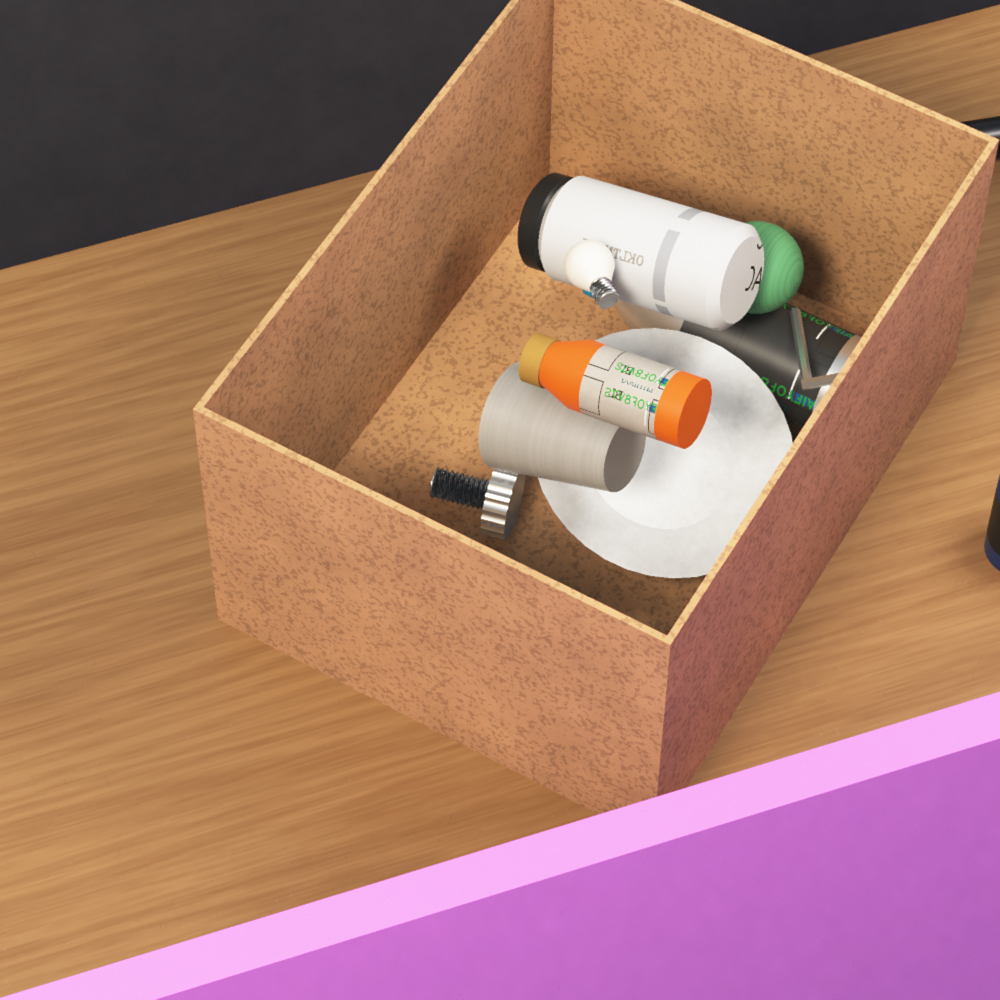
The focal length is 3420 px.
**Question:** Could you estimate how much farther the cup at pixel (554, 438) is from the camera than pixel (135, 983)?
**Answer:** approx. 0.67 meters

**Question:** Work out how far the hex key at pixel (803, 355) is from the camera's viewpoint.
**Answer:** approx. 2.08 meters

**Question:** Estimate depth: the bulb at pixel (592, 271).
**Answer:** approx. 2.02 meters

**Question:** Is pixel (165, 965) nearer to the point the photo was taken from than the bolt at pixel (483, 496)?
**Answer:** yes

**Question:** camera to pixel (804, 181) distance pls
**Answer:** approx. 2.11 meters

